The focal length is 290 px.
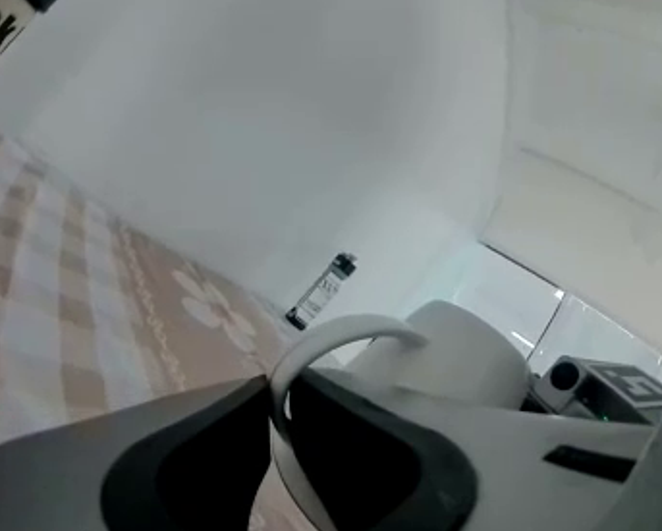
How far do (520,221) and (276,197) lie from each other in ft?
9.392

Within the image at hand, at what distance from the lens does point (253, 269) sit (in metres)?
0.722

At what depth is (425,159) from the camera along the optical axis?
3.593 ft

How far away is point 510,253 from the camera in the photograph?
2.691 m

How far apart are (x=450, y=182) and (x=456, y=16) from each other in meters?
0.800

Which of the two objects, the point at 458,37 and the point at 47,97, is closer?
the point at 47,97

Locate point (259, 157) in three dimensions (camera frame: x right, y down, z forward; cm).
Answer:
(-14.4, -22.1, 55.0)

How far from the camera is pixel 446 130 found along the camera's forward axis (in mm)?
1114

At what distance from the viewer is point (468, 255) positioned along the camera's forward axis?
104.76 inches

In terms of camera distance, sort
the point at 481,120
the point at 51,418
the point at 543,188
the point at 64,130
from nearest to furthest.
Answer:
1. the point at 51,418
2. the point at 64,130
3. the point at 481,120
4. the point at 543,188

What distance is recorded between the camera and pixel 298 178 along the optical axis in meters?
0.663

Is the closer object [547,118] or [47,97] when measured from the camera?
[47,97]

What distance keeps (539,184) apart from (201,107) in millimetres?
3248

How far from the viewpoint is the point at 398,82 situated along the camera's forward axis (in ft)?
2.417

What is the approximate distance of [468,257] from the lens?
2714mm

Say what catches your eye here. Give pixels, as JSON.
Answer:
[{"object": "handle", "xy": [338, 340]}]

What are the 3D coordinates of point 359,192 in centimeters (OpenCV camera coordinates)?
(9.3, -22.5, 88.0)

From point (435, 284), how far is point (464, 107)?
1417 millimetres
